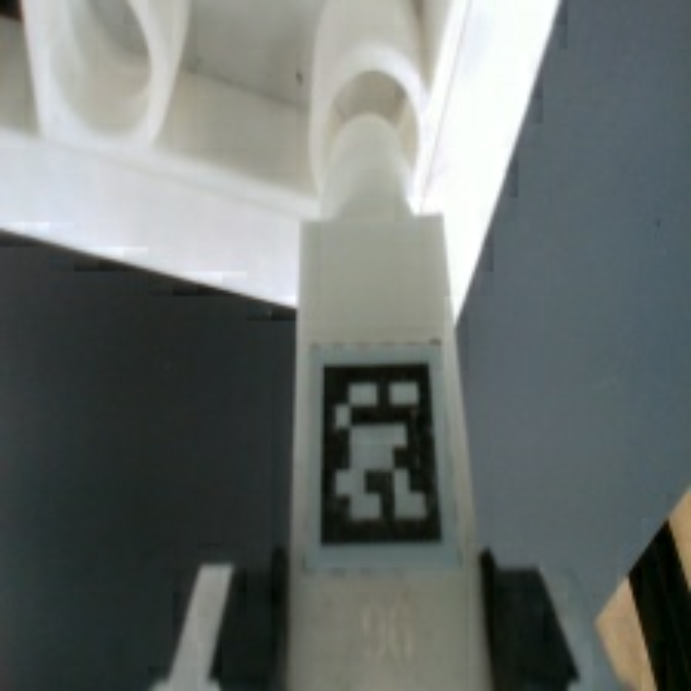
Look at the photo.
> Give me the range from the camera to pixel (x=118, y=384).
Close to 0.209 metres.
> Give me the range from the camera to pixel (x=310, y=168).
Close to 0.143 metres.
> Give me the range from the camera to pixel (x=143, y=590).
Close to 0.278 metres.
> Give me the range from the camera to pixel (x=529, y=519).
Close to 0.257 metres.
